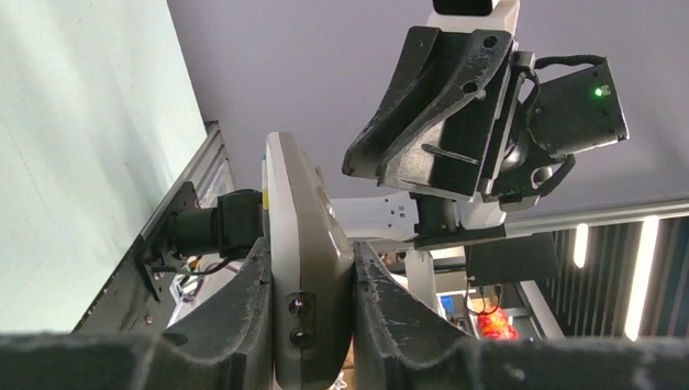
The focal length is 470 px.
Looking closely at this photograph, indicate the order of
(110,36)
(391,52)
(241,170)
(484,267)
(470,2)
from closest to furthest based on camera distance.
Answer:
1. (470,2)
2. (110,36)
3. (391,52)
4. (241,170)
5. (484,267)

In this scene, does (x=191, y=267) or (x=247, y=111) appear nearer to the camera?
(x=191, y=267)

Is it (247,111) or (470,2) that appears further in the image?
(247,111)

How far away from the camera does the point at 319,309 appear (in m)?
0.110

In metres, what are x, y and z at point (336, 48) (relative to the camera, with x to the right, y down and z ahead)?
(-0.015, -0.254, 0.817)

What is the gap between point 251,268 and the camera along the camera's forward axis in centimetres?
11.4

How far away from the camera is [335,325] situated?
113mm

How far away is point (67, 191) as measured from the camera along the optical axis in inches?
17.02

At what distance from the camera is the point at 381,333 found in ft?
0.262

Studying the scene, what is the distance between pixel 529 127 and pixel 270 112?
1.968ft

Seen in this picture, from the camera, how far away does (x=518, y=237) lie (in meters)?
1.102

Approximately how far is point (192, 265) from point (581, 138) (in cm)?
53.6

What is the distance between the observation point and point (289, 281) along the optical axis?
108 millimetres

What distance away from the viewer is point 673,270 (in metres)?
3.006

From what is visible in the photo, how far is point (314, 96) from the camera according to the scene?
2.821 ft

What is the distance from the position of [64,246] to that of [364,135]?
32.3 centimetres

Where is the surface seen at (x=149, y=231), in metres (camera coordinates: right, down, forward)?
(-0.241, 0.045, 0.574)

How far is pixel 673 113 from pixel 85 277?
38.70 inches

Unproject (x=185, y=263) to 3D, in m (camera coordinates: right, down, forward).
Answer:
(-0.223, 0.095, 0.652)

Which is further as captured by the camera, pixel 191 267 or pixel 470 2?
pixel 191 267

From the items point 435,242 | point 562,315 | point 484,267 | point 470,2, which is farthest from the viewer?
point 562,315

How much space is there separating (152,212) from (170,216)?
30 mm

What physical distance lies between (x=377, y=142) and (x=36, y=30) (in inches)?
14.22
